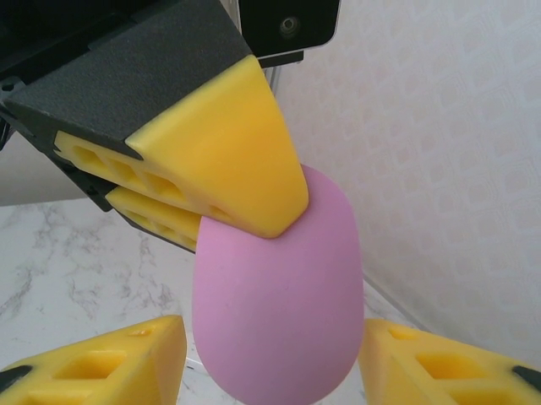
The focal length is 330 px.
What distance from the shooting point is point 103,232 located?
0.578 metres

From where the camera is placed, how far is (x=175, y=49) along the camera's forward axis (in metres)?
0.073

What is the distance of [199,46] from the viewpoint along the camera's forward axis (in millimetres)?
73

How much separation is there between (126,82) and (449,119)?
1.654ft

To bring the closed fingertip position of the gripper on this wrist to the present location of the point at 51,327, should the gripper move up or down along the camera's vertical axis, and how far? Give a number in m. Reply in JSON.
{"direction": "down", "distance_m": 0.115}

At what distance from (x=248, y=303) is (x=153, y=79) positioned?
0.053 meters

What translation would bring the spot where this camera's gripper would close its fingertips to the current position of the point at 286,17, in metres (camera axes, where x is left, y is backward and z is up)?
(-0.006, -0.042, 0.112)

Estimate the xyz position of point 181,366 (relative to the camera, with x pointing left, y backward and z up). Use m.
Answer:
(0.024, -0.090, -0.044)

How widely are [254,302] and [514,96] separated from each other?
0.473 meters

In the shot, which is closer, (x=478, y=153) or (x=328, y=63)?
(x=478, y=153)

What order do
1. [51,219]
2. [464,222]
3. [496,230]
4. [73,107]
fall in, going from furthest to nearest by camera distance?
1. [51,219]
2. [464,222]
3. [496,230]
4. [73,107]

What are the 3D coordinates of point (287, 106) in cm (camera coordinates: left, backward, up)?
(-4.0, -78.5, 23.2)

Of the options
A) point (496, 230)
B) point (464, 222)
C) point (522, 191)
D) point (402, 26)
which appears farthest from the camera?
point (402, 26)

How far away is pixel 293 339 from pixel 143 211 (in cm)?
6.6

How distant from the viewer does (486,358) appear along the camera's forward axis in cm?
6.6

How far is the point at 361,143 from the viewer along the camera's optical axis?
0.612 meters

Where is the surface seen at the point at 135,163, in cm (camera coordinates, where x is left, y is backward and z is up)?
(3.0, -7.3, 0.9)

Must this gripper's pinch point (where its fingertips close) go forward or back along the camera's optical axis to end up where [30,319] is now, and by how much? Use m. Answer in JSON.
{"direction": "forward", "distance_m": 0.315}

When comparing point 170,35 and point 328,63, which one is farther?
point 328,63

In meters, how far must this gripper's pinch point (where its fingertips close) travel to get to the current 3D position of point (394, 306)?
0.540

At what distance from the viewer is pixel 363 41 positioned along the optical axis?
58.0cm

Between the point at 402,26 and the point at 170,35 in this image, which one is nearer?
the point at 170,35

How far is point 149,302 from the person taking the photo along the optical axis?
0.468 meters

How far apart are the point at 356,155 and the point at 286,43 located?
507 mm

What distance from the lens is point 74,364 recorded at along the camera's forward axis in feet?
0.221

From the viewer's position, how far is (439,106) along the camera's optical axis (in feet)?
1.581

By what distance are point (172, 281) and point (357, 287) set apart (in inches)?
18.73
